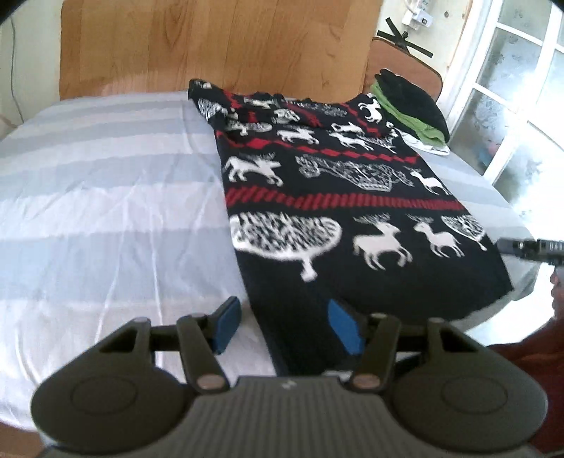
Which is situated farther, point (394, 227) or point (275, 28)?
point (275, 28)

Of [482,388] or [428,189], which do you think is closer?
[482,388]

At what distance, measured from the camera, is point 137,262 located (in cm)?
16.3

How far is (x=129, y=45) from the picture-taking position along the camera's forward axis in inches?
14.19

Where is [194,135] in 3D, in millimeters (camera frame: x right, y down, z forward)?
(-124, -139, 311)

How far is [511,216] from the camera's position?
39.6cm

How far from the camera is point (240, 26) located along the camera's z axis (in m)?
0.416

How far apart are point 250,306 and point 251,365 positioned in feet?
0.127

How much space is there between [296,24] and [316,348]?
62.7 centimetres

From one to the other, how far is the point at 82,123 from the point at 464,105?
3.291ft

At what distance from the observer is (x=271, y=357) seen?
141mm

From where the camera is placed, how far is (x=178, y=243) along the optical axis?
0.184 meters

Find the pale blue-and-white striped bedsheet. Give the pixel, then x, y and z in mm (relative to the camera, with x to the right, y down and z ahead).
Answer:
(105,197), at (-169, -41, 198)

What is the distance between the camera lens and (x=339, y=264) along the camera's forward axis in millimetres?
196

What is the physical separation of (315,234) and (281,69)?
1.640 ft

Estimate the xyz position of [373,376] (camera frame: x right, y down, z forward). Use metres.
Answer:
(0.022, 0.035, 0.061)

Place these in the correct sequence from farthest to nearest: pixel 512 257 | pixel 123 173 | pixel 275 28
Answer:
pixel 275 28, pixel 512 257, pixel 123 173

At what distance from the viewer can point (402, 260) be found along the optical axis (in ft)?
0.706
